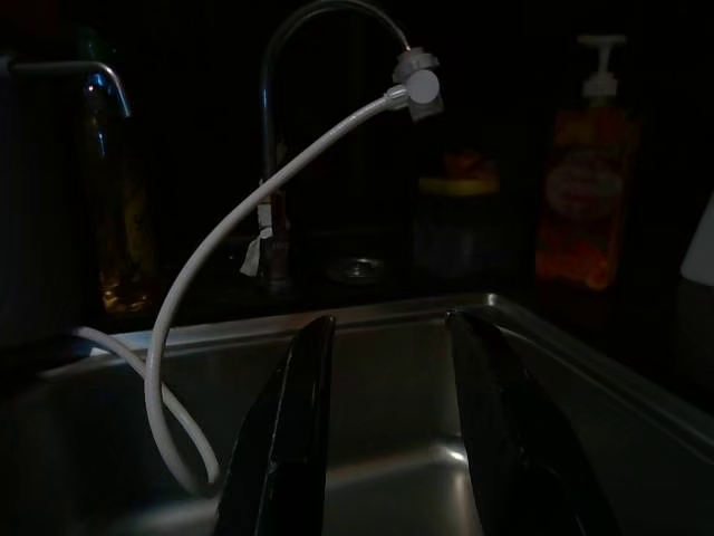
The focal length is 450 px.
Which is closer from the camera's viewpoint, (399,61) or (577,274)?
(399,61)

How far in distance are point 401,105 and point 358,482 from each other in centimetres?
40.2

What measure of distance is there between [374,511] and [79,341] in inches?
13.57

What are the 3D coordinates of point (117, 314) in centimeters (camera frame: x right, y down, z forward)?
(-24.8, 5.6, 46.2)

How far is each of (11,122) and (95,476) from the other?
323mm

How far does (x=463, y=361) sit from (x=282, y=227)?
15.47 inches

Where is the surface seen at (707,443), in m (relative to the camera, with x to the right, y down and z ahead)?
(0.229, 0.121, 0.294)

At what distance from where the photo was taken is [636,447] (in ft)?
1.112

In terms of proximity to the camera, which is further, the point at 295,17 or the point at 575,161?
the point at 575,161

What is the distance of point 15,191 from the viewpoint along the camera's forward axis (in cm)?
35.8

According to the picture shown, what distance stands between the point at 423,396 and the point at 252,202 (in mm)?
295

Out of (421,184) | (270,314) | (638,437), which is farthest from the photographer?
(421,184)

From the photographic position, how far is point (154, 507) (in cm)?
45.5

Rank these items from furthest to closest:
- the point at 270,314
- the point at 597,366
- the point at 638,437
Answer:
the point at 270,314 → the point at 597,366 → the point at 638,437

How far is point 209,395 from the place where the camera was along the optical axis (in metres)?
0.453

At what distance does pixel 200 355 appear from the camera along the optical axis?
447mm

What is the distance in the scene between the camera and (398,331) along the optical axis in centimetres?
49.5

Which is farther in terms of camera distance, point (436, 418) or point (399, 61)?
point (436, 418)

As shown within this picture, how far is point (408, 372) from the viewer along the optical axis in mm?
505

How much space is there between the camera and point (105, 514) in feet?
1.428

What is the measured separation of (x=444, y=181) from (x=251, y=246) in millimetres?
237

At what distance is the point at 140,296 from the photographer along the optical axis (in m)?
0.470

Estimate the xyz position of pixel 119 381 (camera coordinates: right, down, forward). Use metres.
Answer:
(-0.227, 0.115, 0.426)
